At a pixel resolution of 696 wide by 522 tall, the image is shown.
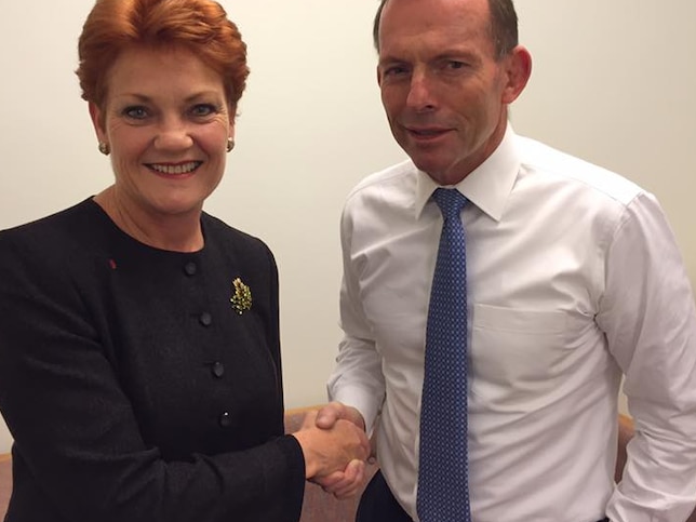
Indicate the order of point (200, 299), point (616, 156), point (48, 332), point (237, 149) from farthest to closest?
point (616, 156) → point (237, 149) → point (200, 299) → point (48, 332)

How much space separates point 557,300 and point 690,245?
160 cm

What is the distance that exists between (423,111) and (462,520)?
0.70 meters

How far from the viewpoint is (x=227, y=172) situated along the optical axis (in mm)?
1991

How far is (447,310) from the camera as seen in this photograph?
1269mm

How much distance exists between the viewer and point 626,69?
238cm

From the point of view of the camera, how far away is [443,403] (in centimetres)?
127

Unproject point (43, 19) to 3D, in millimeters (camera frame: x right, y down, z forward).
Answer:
(-728, -577, 1762)

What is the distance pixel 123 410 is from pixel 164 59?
0.50m

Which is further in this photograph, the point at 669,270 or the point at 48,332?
the point at 669,270

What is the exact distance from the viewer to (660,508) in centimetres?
125

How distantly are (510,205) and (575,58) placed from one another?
124 cm

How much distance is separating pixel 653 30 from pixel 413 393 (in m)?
1.66

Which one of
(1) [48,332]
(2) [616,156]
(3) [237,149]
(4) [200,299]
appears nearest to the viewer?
(1) [48,332]

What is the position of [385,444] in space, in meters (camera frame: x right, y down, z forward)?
(0.08, 0.37, 1.50)

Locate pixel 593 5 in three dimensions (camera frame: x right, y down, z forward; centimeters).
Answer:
(76, -79, 229)

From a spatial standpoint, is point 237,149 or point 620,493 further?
point 237,149

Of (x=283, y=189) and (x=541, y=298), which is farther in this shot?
(x=283, y=189)

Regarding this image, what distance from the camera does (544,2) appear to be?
7.32ft

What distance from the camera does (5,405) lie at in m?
1.00

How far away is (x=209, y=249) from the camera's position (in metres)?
1.24

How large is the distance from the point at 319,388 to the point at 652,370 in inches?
46.2

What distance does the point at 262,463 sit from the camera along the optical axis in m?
1.11
